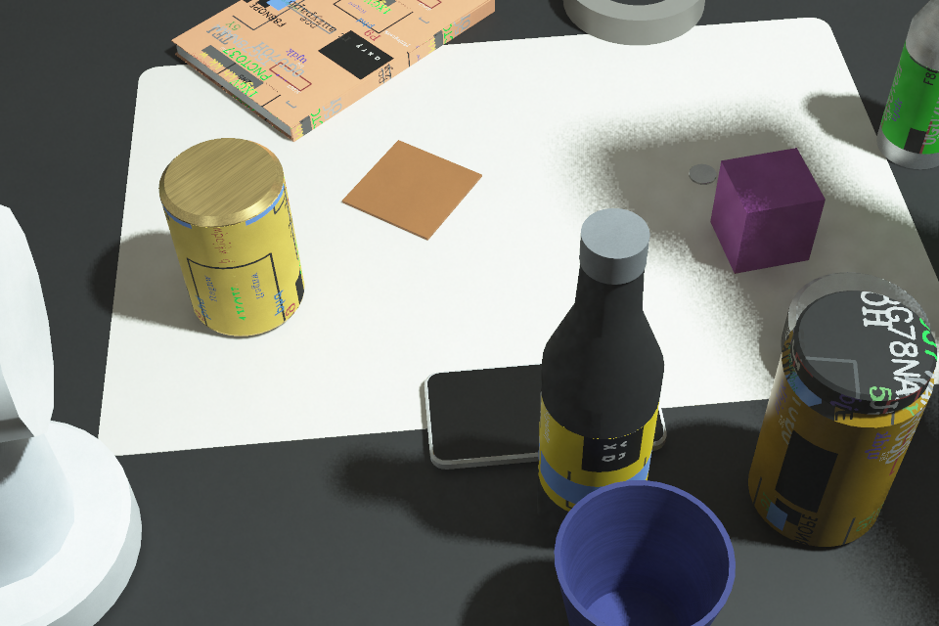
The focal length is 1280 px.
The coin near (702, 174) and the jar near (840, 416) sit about 0.317 m from each other.
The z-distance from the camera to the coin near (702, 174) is 0.903 m.
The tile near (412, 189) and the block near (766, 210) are 0.247 m apart.
